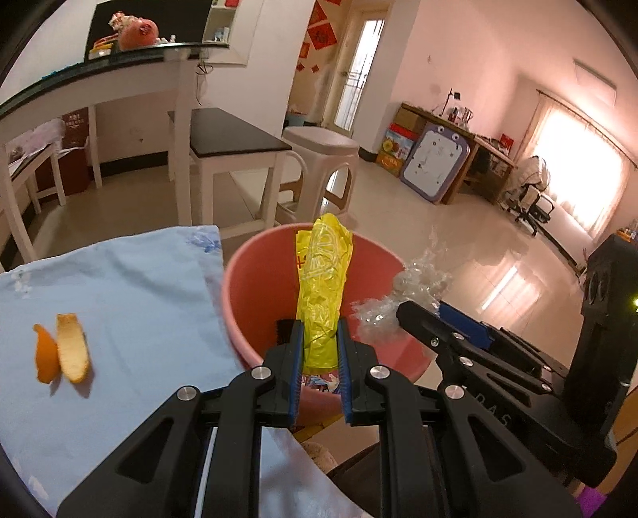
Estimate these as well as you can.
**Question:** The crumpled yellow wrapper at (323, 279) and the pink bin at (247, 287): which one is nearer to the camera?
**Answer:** the crumpled yellow wrapper

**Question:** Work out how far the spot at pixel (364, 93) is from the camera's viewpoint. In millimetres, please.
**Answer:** 2113 millimetres

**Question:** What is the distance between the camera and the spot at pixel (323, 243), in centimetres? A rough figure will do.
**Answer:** 13 centimetres

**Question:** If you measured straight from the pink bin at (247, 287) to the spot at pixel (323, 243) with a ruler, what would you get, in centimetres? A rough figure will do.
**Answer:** 15 centimetres

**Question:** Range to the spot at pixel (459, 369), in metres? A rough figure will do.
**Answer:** 0.08 metres

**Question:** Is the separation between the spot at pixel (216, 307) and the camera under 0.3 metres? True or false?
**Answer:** true

